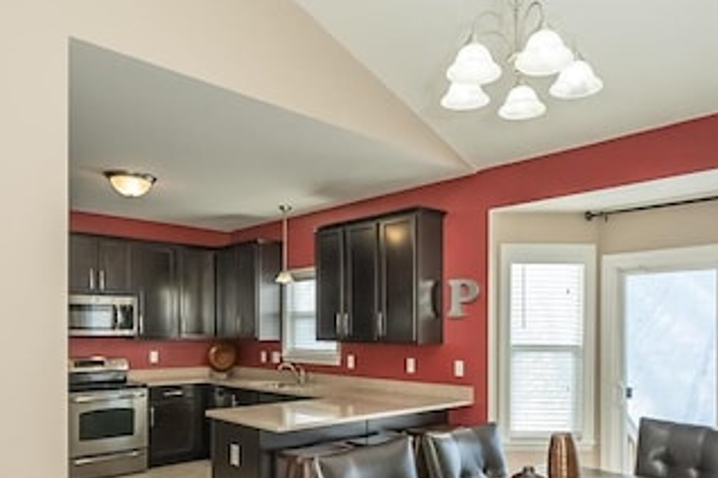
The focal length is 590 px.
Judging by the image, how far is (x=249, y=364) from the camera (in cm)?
693

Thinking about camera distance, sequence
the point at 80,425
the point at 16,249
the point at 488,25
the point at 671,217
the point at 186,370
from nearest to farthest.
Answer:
the point at 16,249
the point at 488,25
the point at 671,217
the point at 80,425
the point at 186,370

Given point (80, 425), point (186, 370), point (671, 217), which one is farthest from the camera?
point (186, 370)

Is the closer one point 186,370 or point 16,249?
point 16,249

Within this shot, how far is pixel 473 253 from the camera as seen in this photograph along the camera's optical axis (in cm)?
457

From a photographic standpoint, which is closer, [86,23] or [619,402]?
[86,23]

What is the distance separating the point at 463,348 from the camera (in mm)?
4490

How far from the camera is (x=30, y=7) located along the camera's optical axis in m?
2.71

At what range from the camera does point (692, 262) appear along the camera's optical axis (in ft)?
12.5

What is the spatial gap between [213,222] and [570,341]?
13.6 feet

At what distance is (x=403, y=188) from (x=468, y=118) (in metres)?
1.23

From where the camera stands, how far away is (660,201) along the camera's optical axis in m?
3.98

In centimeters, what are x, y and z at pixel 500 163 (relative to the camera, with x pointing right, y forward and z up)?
(107, 446, 53)

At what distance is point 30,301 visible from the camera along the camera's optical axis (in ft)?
8.34

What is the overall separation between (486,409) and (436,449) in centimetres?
190

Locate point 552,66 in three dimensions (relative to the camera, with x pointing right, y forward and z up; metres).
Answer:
(0.57, 1.75, 0.48)

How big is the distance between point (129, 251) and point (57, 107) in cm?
387

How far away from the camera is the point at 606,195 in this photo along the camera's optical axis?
152 inches

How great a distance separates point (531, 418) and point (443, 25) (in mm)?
2717

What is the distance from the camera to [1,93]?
2.60 metres

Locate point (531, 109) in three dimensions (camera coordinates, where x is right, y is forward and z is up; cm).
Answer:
(60, 208, 43)

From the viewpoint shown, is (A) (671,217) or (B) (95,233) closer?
(A) (671,217)

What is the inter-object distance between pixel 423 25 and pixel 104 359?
15.2ft
